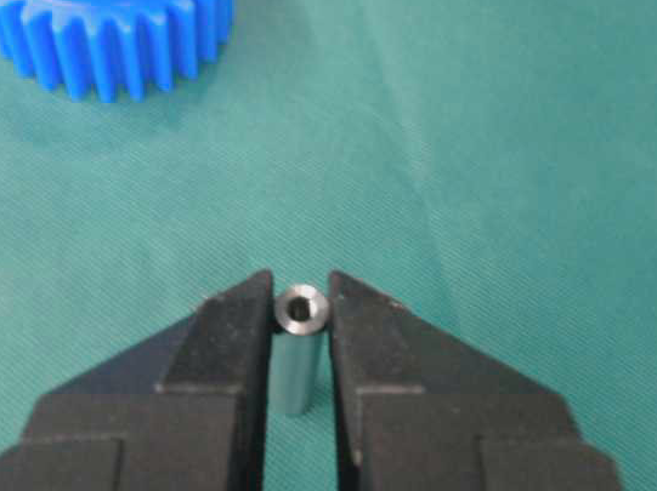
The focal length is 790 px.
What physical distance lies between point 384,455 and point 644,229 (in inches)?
7.05

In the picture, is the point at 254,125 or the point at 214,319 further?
the point at 254,125

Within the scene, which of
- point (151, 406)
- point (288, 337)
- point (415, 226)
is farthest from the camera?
point (415, 226)

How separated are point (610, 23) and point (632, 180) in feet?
0.224

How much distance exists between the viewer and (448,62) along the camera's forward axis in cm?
26.6

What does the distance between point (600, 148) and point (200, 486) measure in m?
0.208

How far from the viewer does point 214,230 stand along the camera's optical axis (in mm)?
223

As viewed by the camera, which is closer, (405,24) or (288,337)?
(288,337)

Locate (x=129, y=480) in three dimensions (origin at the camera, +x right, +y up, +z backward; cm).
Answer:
(-2.0, -2.4, -7.8)

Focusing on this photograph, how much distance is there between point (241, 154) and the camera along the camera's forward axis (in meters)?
0.237

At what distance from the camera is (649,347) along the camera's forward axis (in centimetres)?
21.8

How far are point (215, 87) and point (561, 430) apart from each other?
0.615 feet

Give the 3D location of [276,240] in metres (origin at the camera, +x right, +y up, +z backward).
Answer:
(-0.015, 0.001, -0.223)

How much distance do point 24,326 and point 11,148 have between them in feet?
0.192

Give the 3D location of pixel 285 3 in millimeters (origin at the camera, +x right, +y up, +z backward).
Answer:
(-15, 83, -272)

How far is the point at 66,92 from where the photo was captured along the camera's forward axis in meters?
0.242

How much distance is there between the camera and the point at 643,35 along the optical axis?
28.3 centimetres

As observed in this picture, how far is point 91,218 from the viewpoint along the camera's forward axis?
220mm

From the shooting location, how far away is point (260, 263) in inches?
8.62

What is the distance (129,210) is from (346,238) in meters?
0.062

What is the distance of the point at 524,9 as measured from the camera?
0.931 feet

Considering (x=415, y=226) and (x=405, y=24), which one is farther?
(x=405, y=24)

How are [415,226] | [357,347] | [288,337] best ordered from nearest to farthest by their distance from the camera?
[357,347] < [288,337] < [415,226]
